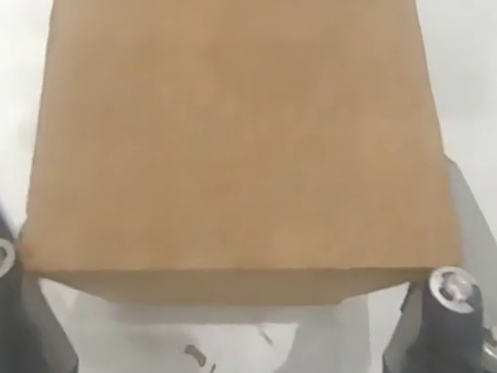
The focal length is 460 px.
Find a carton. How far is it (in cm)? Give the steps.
Location: (237, 105)
Edge pixels: (40, 108), (437, 119)
Apparent span = sqrt((437 - 40)^2 + (119 - 108)^2) = 397 px
Actual span: about 8.0 cm
Distance = focal length * actual span / apparent span = 460 * 8.0 / 397 = 9.3 cm
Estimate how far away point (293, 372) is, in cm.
15.0
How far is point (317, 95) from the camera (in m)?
0.09
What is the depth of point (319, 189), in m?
0.09
